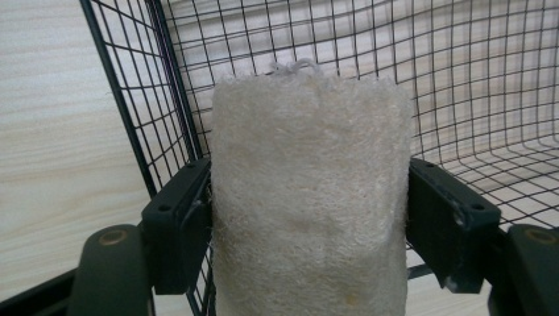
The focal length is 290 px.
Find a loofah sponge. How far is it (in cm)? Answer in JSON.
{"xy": [311, 133], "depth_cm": 7.0}
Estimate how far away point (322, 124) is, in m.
0.069
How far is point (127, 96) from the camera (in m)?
0.166
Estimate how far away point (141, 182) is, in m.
0.178
